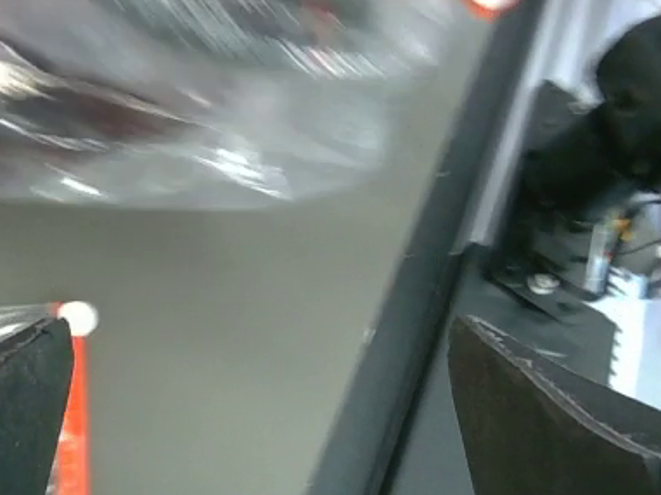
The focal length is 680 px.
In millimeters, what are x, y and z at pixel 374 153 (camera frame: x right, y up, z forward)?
(27, 60, 438)

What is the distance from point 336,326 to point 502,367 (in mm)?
253

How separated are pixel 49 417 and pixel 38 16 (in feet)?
0.470

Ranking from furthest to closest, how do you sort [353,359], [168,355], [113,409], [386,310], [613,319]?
[613,319] → [386,310] → [353,359] → [168,355] → [113,409]

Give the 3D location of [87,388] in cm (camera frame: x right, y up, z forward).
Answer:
(-10.9, -6.3, 29.2)

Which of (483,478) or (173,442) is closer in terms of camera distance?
(483,478)

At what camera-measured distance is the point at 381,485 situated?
1.129ft

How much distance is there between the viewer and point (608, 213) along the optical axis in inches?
18.19

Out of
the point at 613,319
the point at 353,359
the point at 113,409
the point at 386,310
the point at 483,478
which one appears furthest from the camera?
the point at 613,319

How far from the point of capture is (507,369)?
118 mm

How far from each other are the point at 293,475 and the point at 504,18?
1.386 ft

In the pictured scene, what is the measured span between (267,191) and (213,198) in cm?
3.5

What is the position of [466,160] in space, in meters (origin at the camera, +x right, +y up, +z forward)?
(0.092, 0.060, 0.479)

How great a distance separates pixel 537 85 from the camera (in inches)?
21.31

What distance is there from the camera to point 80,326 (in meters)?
0.298

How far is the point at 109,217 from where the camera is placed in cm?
33.2

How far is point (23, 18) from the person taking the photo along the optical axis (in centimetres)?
21.3

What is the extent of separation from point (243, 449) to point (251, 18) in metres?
0.200

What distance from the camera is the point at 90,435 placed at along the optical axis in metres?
0.285

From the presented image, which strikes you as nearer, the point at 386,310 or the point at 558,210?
the point at 386,310

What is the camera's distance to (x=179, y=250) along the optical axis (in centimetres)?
34.3

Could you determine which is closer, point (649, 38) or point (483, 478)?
point (483, 478)
